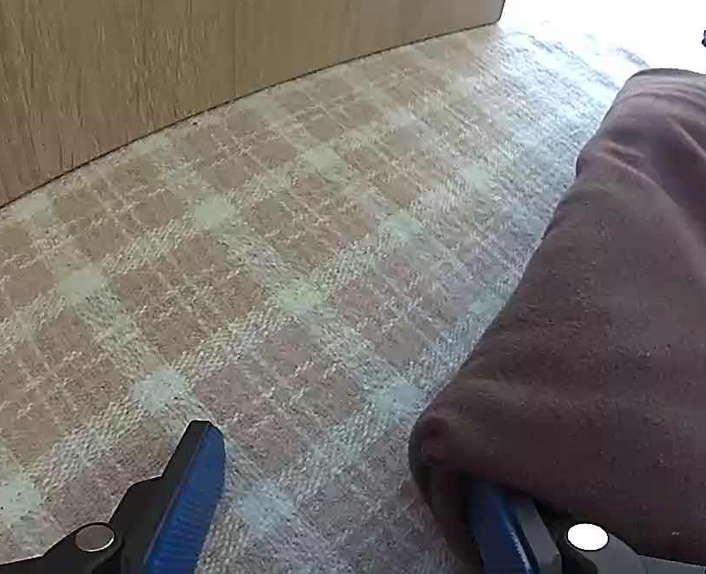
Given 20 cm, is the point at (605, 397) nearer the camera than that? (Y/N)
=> Y
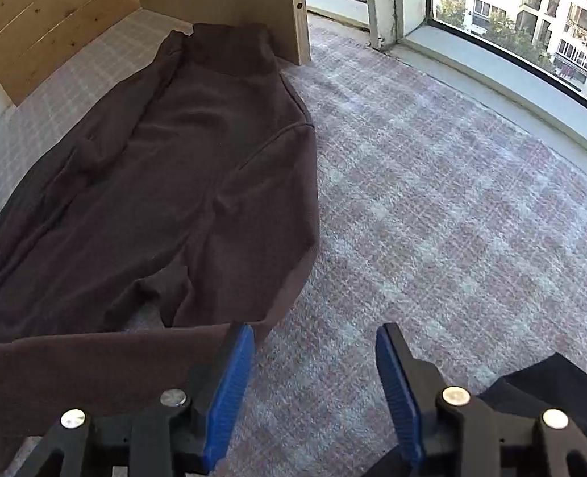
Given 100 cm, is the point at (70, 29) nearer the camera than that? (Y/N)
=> Y
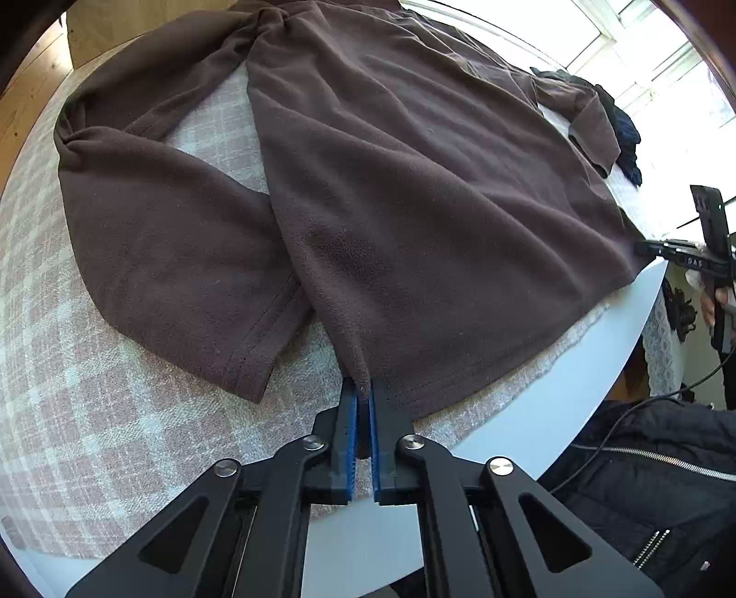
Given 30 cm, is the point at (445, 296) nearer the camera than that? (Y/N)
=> Y
